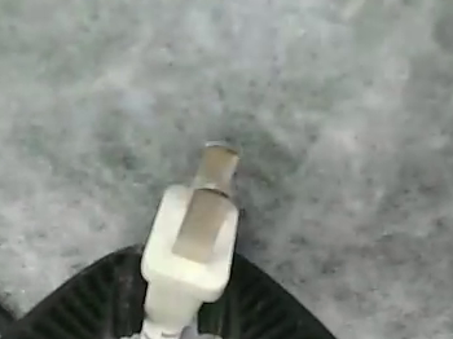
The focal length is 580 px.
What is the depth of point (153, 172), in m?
0.11
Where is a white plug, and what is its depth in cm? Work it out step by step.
Location: (190, 246)
Opposite edges: (144, 251), (231, 266)
Apparent size = √((231 - 144)² + (266 - 251)²) = 88 px
Physical size ≈ 1.6 cm
Distance = focal length · physical size / apparent size = 580 · 1.6 / 88 = 10.5 cm
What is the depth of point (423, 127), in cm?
10.3
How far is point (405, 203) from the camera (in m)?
0.11
